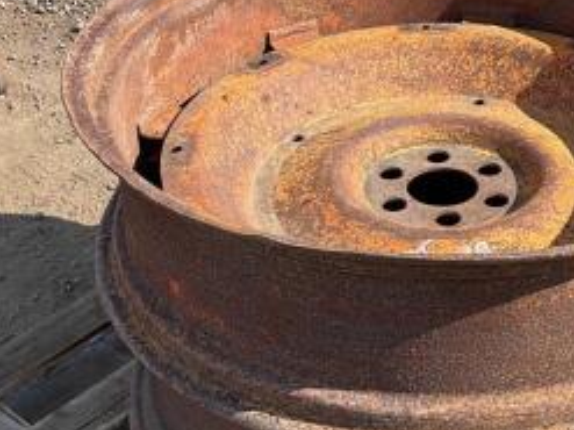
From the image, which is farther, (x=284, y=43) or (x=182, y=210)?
(x=284, y=43)

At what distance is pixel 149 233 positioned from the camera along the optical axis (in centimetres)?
276

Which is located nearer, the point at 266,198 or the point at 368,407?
the point at 368,407

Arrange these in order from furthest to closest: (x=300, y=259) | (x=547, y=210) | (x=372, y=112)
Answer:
(x=372, y=112) → (x=547, y=210) → (x=300, y=259)

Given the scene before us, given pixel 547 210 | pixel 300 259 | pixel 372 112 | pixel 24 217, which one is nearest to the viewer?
pixel 300 259

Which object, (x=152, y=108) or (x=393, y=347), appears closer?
(x=393, y=347)

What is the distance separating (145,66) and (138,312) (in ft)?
2.42

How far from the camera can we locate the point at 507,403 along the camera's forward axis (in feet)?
8.25

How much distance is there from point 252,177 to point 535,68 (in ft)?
3.13

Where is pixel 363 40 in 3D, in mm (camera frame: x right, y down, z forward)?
(237, -534, 3641)

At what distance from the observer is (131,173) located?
8.41ft

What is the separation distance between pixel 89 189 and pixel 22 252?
46 cm

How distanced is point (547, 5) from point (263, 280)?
5.44ft

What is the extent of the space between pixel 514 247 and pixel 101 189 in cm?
253

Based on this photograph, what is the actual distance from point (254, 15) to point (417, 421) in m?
1.55

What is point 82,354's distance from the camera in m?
4.01

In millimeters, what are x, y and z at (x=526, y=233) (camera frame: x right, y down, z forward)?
(590, 46, 2890)

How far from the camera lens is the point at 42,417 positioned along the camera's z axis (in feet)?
12.7

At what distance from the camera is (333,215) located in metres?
3.03

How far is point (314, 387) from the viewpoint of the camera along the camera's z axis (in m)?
2.59

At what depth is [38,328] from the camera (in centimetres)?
394

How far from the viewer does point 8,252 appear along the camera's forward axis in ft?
15.3

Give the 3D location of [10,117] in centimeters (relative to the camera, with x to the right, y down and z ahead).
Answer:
(-123, -43, 544)
